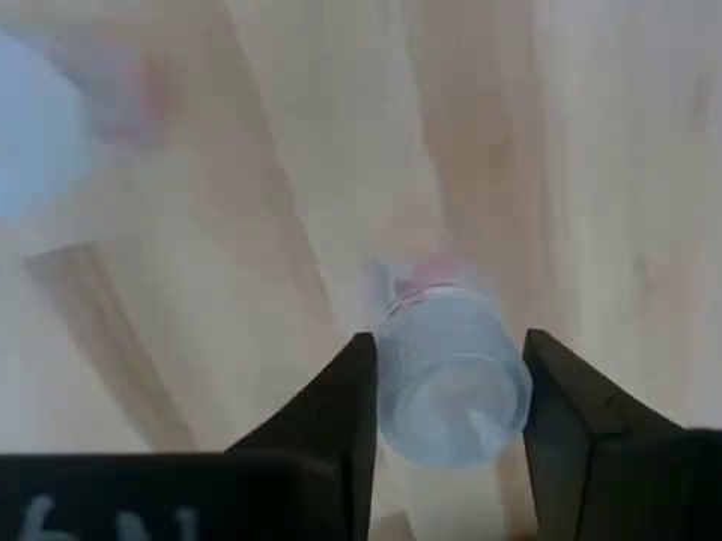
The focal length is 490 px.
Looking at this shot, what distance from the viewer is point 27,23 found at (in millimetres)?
134

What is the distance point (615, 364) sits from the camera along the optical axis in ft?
0.636

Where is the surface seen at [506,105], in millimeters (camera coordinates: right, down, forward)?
(45, -50, 148)

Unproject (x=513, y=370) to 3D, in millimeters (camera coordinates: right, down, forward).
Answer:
(28, 18, 86)

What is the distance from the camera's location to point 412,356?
88mm

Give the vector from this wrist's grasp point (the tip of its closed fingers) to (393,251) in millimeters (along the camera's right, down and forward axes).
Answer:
(-5, -26, 59)

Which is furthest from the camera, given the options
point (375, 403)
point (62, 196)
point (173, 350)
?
point (173, 350)

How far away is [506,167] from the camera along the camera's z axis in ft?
0.512

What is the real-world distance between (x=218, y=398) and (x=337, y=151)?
10.6 cm

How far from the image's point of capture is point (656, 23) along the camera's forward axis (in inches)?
5.47

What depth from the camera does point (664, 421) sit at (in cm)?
6.4

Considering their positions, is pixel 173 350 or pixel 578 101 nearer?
pixel 578 101

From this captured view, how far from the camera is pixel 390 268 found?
170 mm

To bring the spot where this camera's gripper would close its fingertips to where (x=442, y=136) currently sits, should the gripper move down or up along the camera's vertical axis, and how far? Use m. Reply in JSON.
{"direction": "up", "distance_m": 0.061}

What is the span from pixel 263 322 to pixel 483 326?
0.103 meters

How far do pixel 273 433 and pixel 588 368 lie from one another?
0.054 meters

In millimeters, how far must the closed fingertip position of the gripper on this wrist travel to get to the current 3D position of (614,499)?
56

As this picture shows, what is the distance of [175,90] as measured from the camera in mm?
142

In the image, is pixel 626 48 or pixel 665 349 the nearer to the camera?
pixel 626 48

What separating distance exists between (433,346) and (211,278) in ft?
0.341

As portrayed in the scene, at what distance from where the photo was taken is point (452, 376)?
0.085m

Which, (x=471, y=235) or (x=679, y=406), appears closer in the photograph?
(x=471, y=235)

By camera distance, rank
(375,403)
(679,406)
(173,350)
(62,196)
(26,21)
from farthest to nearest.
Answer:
(679,406), (173,350), (62,196), (26,21), (375,403)

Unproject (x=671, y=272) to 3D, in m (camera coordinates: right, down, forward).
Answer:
(0.117, 0.001, 0.176)

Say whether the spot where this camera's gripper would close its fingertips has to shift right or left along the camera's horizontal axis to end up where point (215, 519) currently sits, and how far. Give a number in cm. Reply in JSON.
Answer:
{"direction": "left", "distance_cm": 2.8}

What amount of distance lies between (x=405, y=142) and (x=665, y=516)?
0.125 metres

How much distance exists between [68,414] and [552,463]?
0.609 feet
